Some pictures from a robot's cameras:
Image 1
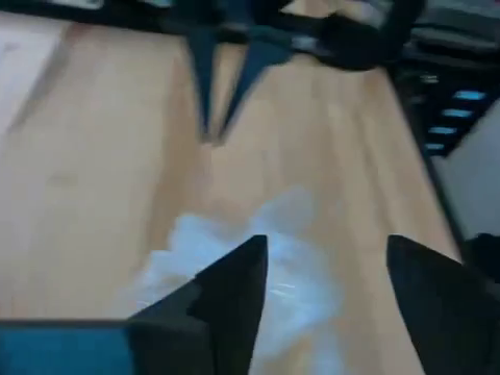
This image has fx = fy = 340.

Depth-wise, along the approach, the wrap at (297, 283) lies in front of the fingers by 156 millimetres.
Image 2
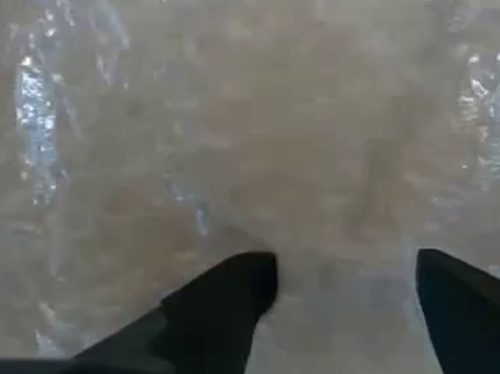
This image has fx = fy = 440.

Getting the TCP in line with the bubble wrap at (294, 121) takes 11 millimetres to the left and 35 millimetres up.
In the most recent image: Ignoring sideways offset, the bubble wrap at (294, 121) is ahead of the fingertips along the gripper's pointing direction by 7 millimetres.
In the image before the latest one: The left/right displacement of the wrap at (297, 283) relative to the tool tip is 11 millimetres to the left.
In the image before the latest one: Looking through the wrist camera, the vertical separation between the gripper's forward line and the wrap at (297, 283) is 124 millimetres down.
